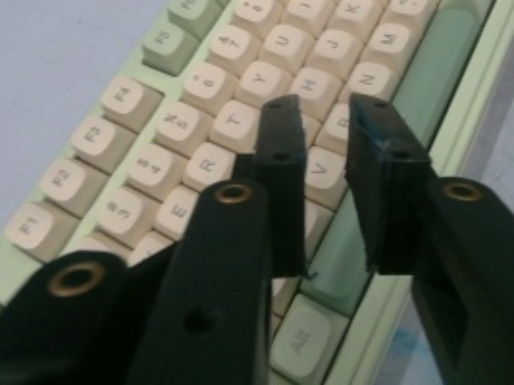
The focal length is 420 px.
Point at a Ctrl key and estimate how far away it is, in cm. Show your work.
Pixel: (312, 328)
Edge pixels: (279, 328), (331, 354)
Apparent size = √((331 − 279)² + (354 − 328)²) = 58 px
True size ≈ 1.6 cm
Depth = focal length × true size ÷ apparent size = 420 × 1.6 ÷ 58 = 11.6 cm
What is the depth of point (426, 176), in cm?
8.2
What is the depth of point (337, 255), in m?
0.128
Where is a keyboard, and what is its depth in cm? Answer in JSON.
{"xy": [314, 12], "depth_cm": 16.6}
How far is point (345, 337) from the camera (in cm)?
12.4
